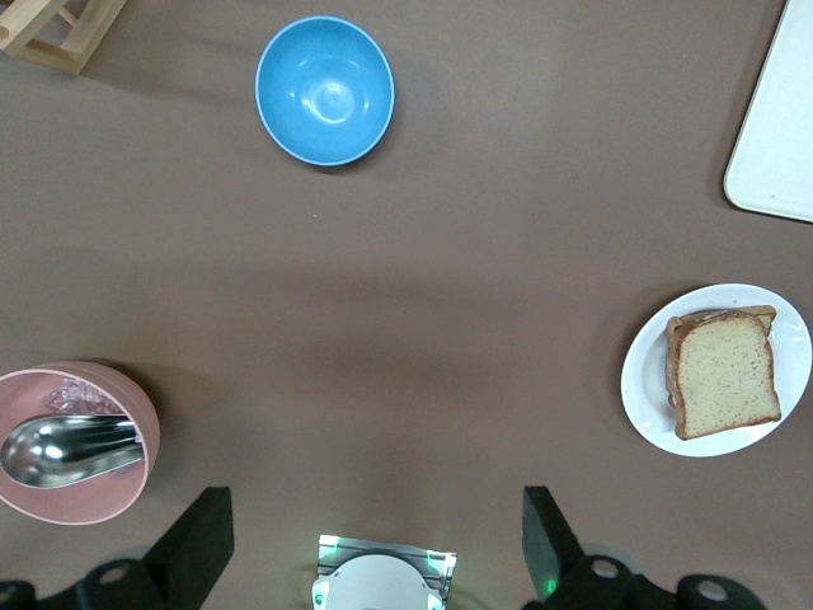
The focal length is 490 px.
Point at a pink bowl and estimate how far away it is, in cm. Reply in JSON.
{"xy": [108, 488], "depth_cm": 60.2}
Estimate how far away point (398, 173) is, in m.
0.549
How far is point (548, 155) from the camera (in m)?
0.543
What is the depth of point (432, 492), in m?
0.667
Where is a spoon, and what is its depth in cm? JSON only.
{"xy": [64, 450], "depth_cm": 57.8}
